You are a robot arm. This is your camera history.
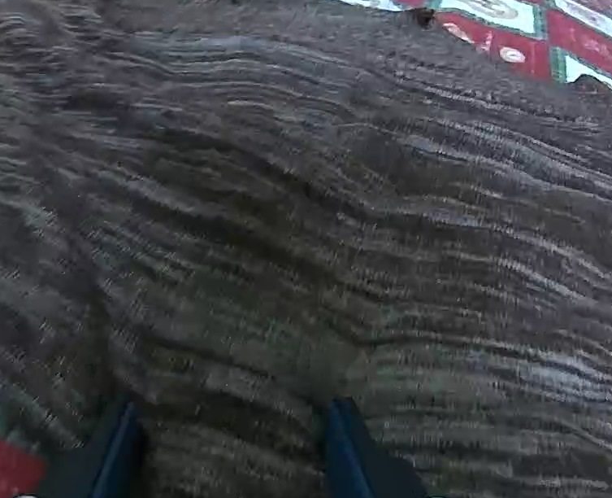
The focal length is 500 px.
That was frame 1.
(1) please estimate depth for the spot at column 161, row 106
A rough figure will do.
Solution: 186 mm
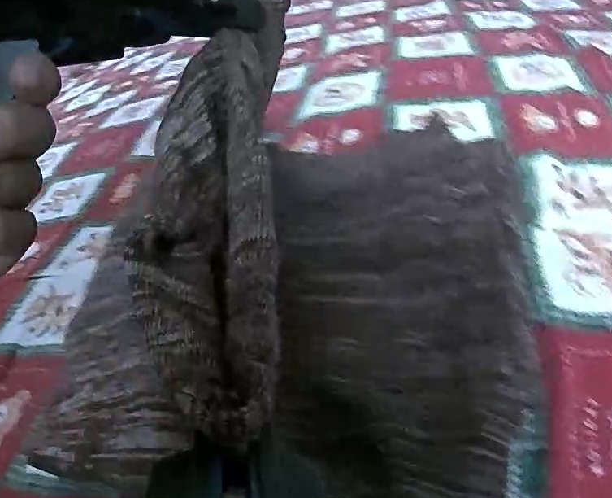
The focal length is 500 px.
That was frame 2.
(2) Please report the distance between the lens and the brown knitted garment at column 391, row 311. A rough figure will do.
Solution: 225 mm
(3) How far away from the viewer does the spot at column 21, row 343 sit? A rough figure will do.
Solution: 305 mm
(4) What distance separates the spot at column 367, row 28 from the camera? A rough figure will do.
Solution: 644 mm
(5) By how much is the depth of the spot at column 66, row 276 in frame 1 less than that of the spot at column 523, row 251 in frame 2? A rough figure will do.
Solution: 103 mm
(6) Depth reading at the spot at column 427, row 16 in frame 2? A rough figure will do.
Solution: 620 mm
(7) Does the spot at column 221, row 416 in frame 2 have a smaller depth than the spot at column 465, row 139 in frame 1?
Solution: yes
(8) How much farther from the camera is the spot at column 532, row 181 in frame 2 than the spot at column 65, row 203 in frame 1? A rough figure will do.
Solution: 133 mm
